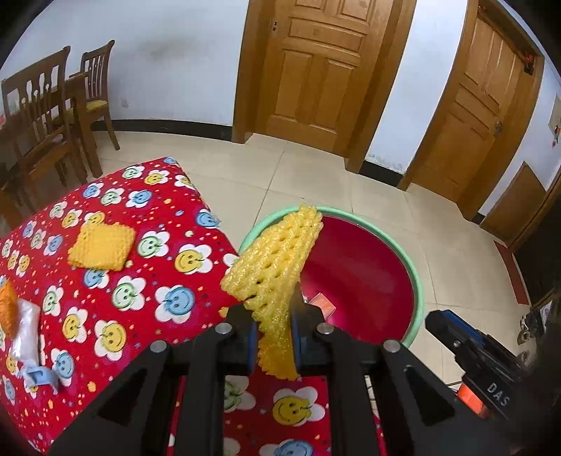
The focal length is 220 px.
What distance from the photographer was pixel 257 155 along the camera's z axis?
4.665ft

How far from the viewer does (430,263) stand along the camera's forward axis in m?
1.010

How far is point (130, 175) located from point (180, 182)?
0.094 m

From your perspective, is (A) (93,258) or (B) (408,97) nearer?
(A) (93,258)

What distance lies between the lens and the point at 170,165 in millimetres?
296

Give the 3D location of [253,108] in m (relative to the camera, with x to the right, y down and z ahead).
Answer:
(-0.186, -0.931, 1.431)

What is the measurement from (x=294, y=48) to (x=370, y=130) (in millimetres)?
795

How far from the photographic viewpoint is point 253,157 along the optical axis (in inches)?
55.08

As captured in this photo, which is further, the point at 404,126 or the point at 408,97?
the point at 404,126

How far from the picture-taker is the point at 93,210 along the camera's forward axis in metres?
0.210

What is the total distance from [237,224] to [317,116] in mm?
1082

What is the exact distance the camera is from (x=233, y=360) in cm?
6.4

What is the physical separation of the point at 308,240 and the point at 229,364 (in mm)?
86

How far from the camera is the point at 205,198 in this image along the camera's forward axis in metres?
1.072

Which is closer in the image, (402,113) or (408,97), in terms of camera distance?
(408,97)

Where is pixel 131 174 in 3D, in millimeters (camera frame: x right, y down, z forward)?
(-224, -88, 267)

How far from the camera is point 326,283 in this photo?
42.4 cm

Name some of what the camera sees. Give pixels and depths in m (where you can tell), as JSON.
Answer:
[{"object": "clear wrapper", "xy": [26, 330]}, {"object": "yellow foam net", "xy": [277, 260]}, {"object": "small pale-blue scrap", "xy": [40, 377]}, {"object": "counter", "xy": [147, 218], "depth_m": 0.219}, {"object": "red basin", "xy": [368, 277], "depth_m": 0.336}]
